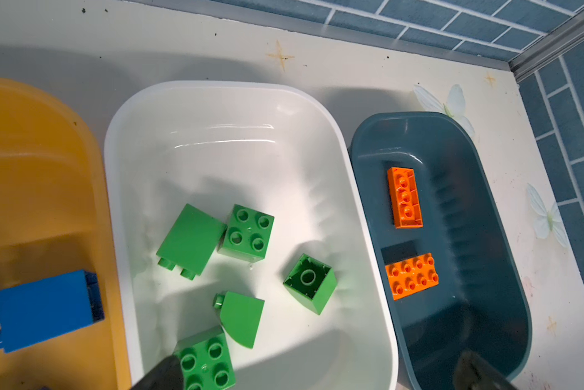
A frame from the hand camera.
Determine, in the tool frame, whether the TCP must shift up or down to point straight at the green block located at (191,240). down
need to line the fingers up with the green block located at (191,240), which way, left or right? left
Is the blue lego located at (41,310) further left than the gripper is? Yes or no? yes
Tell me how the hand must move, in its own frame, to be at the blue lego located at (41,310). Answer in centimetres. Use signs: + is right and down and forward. (-15.3, 3.2, 5.5)
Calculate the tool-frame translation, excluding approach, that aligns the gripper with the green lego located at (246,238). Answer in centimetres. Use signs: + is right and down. (-5.0, 2.6)
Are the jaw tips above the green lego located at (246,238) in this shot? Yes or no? no
